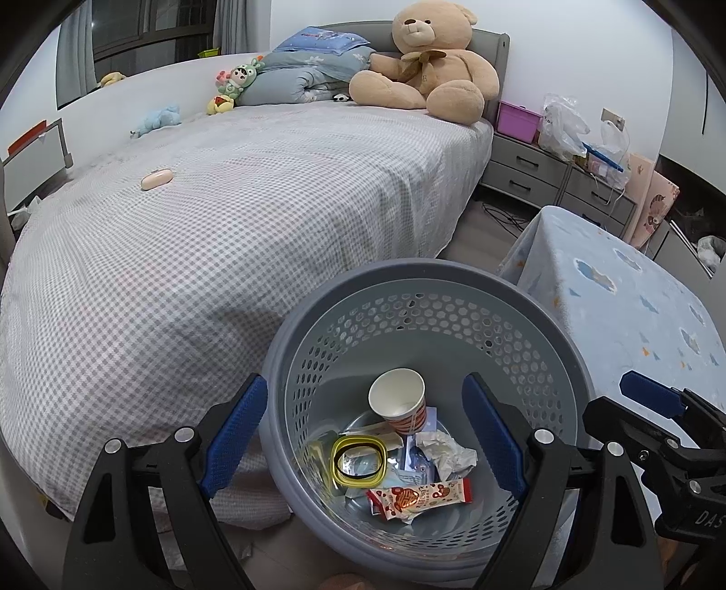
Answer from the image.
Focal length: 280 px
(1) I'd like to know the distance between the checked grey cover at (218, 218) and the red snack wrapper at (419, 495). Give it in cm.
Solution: About 37.2 centimeters apart.
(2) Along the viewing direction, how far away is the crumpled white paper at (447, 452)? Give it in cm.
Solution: It's roughly 32.2 centimeters from the lens.
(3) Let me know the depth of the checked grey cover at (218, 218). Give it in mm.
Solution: Depth: 212 millimeters.
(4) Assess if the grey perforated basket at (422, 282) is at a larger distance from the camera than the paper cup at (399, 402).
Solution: nope
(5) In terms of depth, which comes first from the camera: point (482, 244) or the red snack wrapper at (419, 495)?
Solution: The red snack wrapper at (419, 495) is closer to the camera.
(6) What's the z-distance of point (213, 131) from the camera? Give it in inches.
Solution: Somewhere near 21.5 inches.
